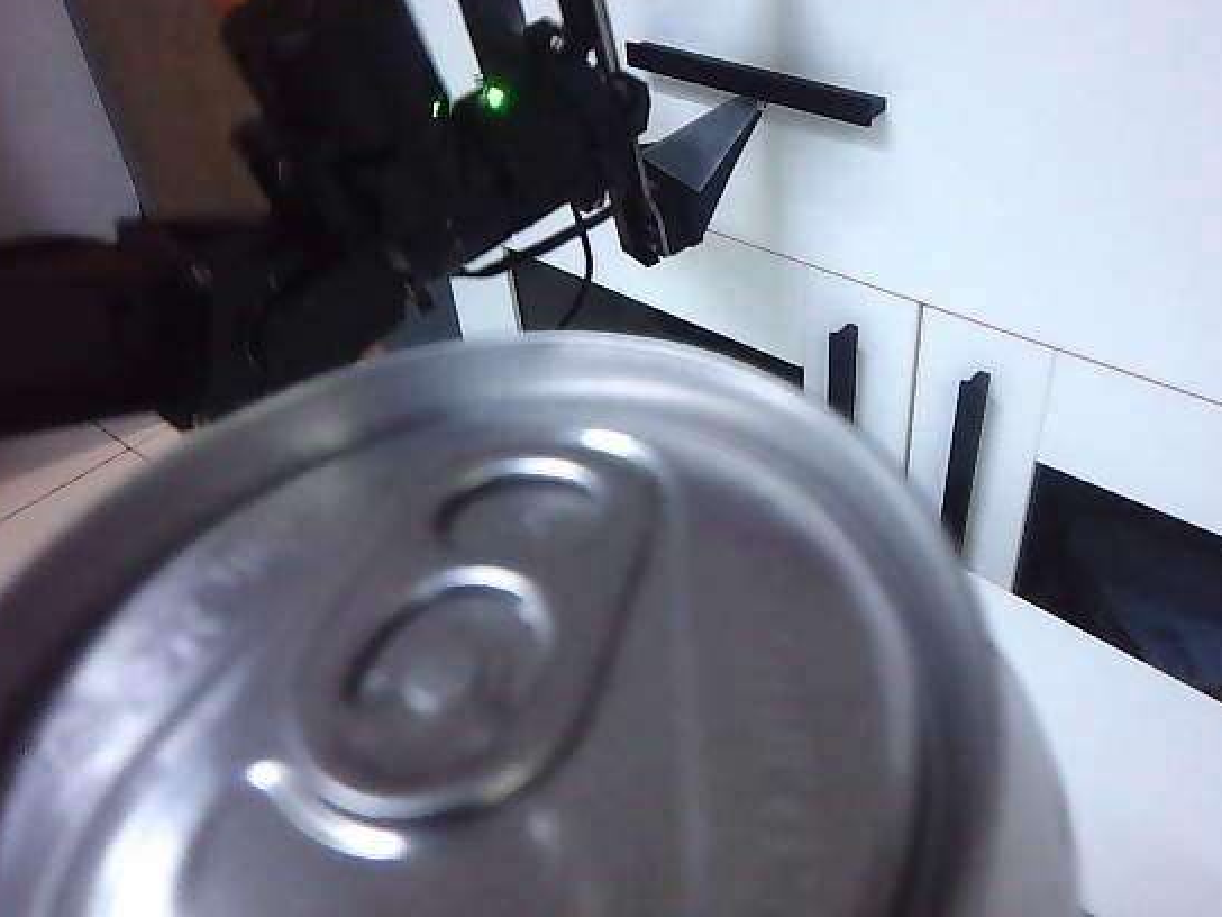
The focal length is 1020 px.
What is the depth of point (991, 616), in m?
0.504
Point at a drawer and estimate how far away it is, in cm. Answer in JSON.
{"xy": [980, 389], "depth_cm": 51.7}
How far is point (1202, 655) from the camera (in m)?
0.517
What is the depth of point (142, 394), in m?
0.317
